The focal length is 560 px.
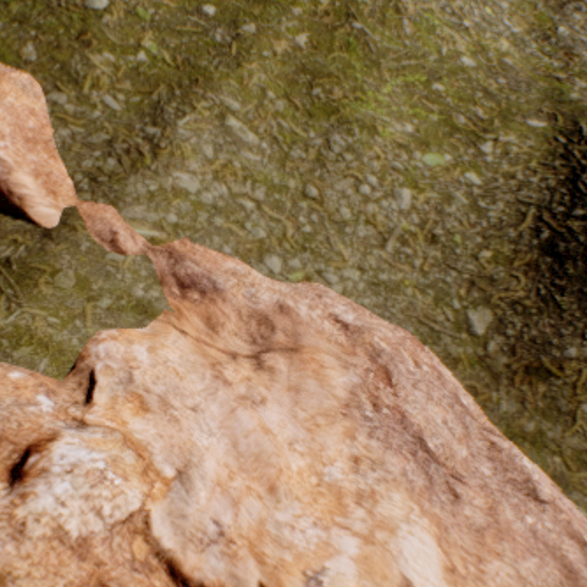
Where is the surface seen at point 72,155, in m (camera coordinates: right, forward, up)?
(-10.47, 25.76, 6.44)

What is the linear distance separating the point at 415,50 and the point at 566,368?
23055mm

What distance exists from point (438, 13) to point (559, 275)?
22.9 metres

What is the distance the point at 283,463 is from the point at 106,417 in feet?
20.6

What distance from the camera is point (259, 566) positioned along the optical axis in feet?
53.3

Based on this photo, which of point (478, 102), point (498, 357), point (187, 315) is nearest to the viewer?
point (187, 315)

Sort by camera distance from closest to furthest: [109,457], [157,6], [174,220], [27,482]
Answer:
[27,482] < [109,457] < [174,220] < [157,6]

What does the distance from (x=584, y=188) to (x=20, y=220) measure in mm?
28441

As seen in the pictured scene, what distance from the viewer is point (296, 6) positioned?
3690cm

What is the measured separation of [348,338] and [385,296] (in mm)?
4575

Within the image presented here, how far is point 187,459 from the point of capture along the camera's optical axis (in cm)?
1799

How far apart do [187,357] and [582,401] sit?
17708mm

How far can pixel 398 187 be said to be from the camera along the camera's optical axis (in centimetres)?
3131

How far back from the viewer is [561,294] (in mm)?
28952

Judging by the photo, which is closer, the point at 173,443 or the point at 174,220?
the point at 173,443

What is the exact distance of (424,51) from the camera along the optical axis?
39458 mm

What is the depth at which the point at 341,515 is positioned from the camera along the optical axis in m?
18.5

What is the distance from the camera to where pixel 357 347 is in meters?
23.8

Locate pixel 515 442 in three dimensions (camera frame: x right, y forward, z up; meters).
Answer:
(9.36, 25.28, -6.49)

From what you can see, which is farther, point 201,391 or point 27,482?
point 201,391

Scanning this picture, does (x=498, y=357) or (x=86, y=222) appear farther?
(x=498, y=357)

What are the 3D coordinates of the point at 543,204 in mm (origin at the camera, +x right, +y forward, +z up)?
(12833, 31820, 4499)

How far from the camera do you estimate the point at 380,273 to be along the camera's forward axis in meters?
28.2
